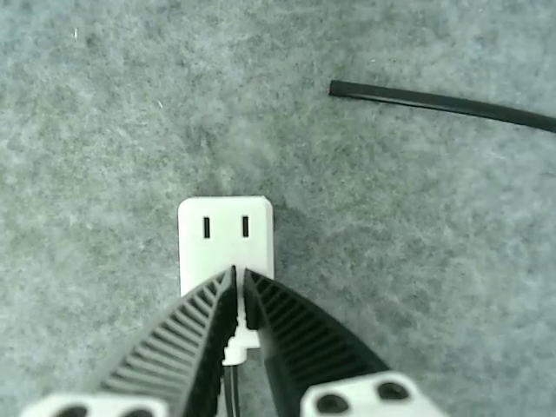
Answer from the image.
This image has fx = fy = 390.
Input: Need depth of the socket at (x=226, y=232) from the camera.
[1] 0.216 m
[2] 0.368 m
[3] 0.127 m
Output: 3
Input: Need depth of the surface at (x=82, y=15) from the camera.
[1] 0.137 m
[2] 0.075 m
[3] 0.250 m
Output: 1
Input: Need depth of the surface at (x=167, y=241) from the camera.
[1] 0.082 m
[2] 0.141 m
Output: 2
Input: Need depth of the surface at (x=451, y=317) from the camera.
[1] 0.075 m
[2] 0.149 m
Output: 2
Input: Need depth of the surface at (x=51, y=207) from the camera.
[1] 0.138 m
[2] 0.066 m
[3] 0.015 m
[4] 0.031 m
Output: 1
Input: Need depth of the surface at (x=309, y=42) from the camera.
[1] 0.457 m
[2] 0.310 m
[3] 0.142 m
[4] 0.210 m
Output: 3
